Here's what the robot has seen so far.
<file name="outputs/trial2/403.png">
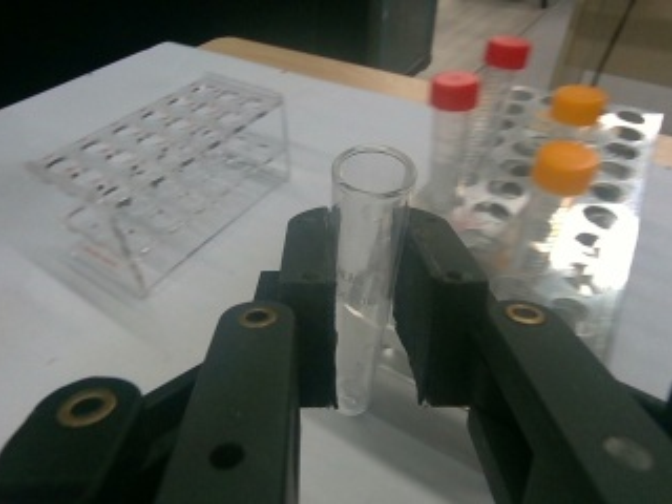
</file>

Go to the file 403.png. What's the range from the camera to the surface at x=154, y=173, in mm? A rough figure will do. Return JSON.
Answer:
{"result_mm": 266}
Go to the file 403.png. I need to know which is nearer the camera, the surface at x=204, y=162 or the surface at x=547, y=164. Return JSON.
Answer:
{"result": "surface at x=547, y=164"}
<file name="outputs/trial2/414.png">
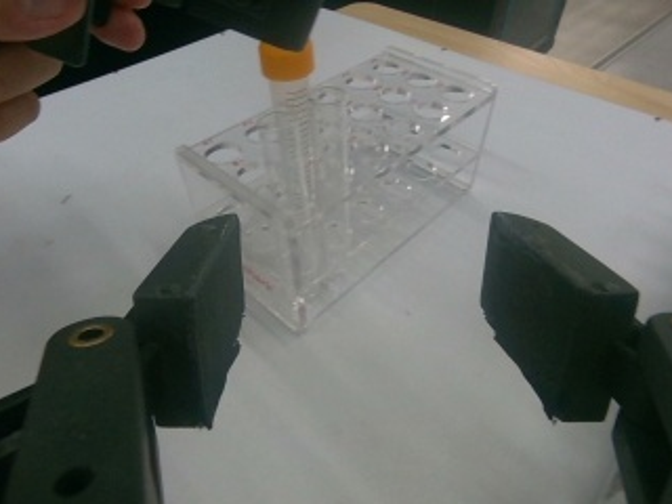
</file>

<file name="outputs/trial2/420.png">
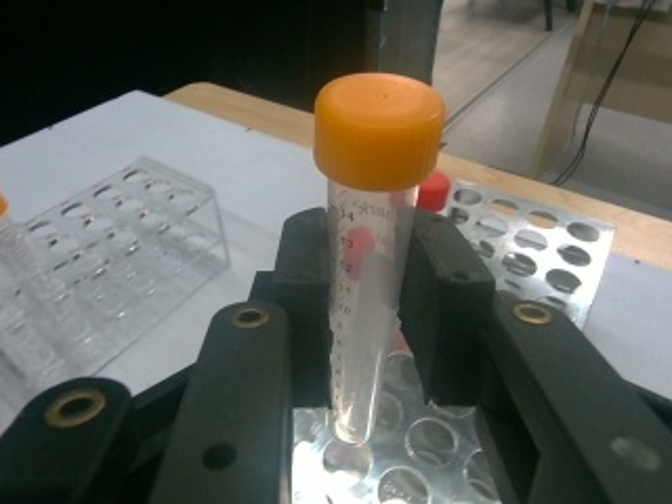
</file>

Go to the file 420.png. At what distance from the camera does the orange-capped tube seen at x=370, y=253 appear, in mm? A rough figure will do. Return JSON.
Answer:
{"result_mm": 79}
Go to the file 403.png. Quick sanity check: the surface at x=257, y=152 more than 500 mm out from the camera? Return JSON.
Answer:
{"result": false}
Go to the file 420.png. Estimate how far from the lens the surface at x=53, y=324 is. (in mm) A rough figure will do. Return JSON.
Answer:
{"result_mm": 245}
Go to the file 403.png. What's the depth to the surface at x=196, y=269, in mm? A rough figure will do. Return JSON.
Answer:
{"result_mm": 302}
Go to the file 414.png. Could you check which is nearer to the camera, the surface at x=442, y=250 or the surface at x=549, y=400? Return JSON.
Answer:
{"result": "surface at x=549, y=400"}
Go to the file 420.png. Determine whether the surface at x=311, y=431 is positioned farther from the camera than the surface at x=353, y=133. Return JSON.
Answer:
{"result": true}
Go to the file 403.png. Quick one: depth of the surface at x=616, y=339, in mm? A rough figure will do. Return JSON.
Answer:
{"result_mm": 259}
